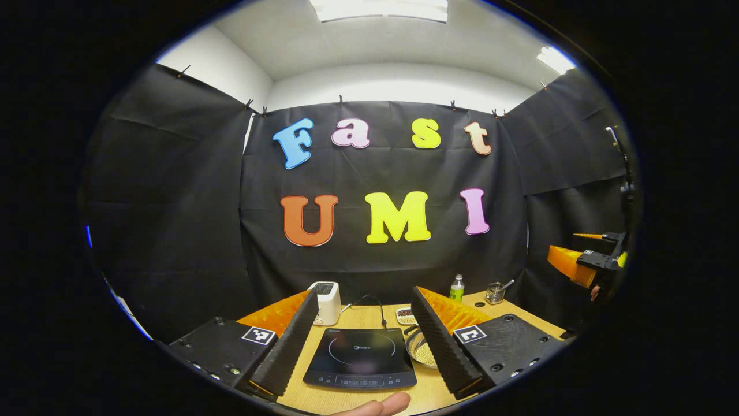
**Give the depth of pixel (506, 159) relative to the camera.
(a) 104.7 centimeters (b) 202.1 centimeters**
a

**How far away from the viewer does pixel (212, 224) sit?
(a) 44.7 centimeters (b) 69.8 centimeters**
b

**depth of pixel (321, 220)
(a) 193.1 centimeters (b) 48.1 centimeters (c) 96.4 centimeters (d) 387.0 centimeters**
c

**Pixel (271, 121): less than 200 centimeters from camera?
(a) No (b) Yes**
b

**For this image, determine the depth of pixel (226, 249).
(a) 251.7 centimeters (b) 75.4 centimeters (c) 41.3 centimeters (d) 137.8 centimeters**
b

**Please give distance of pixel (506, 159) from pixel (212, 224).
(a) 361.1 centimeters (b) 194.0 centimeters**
b

